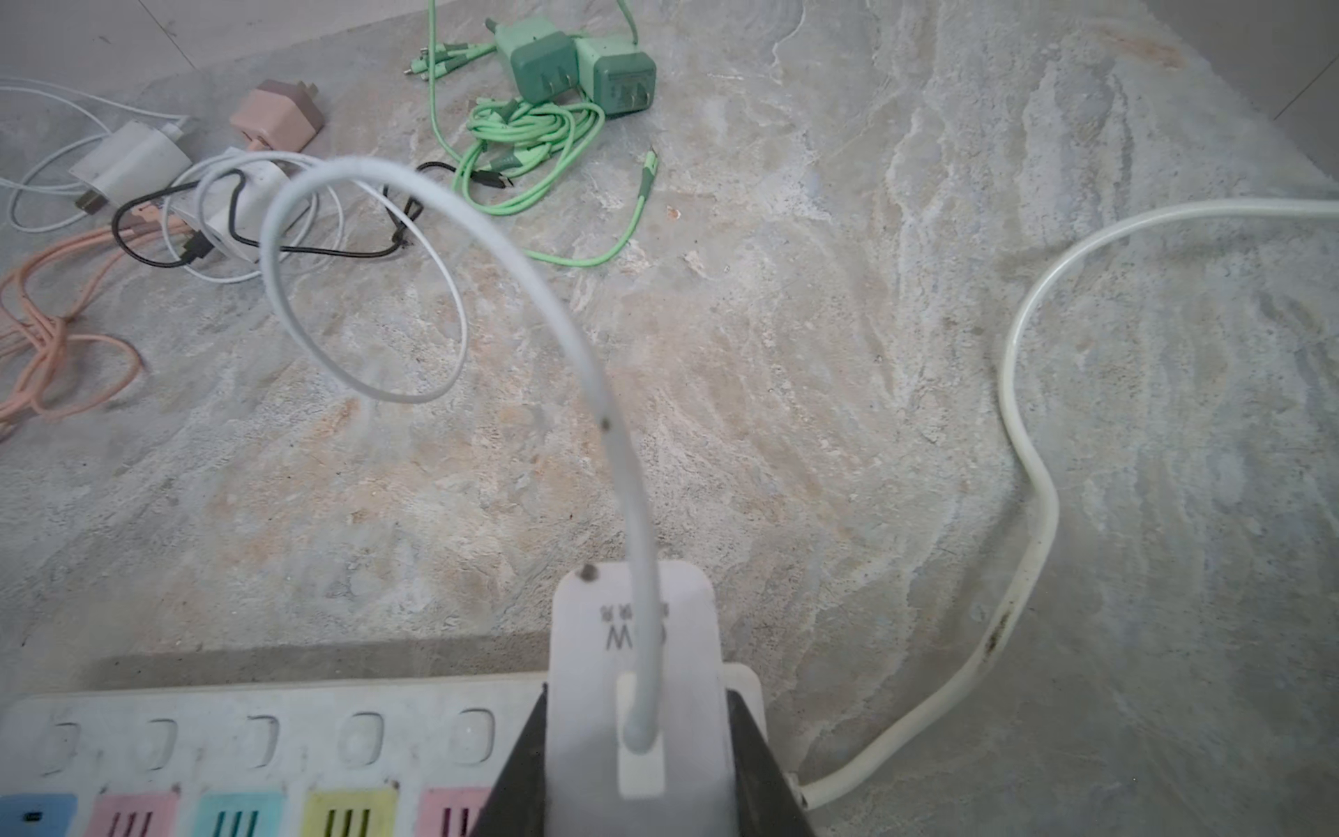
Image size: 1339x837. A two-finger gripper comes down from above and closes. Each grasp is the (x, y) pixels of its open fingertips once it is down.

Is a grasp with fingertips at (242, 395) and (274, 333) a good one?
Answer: No

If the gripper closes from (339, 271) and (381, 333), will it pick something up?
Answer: Yes

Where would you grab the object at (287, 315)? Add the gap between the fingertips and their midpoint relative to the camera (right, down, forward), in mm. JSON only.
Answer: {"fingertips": [[268, 350], [310, 274]], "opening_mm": 33, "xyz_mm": [-131, -48, 174]}

